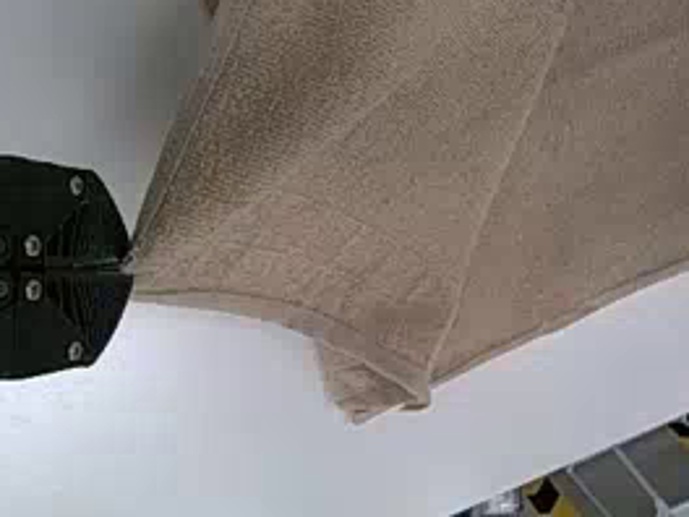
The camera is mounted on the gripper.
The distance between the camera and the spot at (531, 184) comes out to thirty-five centimetres.
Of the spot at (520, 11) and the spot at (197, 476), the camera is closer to the spot at (520, 11).
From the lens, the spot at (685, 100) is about thirty-six centimetres away.
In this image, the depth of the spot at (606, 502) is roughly two hundred nine centimetres.
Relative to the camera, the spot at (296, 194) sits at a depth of twenty-eight centimetres.
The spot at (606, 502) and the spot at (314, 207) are two hundred twenty-four centimetres apart.
